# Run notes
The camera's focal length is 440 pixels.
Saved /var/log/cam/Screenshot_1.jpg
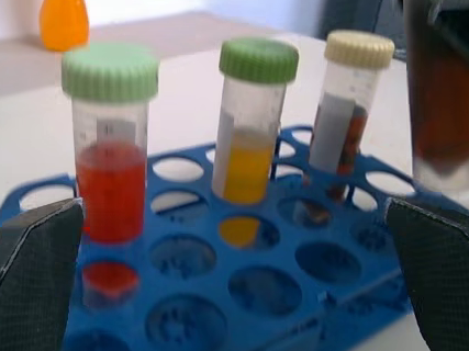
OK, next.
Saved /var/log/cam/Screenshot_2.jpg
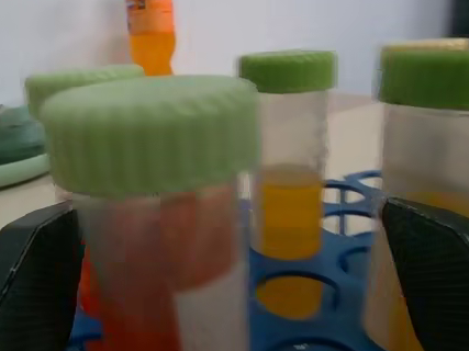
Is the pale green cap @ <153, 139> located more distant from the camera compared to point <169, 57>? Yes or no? no
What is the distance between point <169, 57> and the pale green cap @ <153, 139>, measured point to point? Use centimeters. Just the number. 54.1
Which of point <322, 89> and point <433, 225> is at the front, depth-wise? point <433, 225>
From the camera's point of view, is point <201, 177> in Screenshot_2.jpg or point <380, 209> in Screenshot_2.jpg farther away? point <380, 209> in Screenshot_2.jpg
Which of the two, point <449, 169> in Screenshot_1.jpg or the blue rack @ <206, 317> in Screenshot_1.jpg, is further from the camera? point <449, 169> in Screenshot_1.jpg
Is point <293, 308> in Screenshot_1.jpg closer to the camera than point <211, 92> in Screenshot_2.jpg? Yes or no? no
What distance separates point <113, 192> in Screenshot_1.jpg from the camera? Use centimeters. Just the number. 17.4
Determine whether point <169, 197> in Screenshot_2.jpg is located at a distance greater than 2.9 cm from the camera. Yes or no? yes
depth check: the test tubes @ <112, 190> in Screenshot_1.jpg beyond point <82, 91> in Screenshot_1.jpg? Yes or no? yes
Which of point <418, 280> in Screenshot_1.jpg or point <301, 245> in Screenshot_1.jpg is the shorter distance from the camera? point <418, 280> in Screenshot_1.jpg
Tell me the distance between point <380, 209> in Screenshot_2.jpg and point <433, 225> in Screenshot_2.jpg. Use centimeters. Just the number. 3.1
